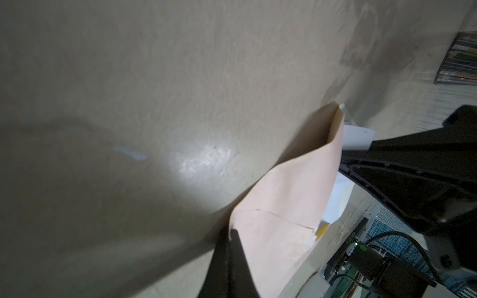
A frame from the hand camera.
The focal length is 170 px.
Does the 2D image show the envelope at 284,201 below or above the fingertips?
In the 2D image, the envelope at 284,201 is above the fingertips.

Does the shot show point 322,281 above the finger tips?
No.

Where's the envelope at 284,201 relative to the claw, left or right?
right

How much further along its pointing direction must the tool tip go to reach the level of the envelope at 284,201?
Estimated 2.2 centimetres.

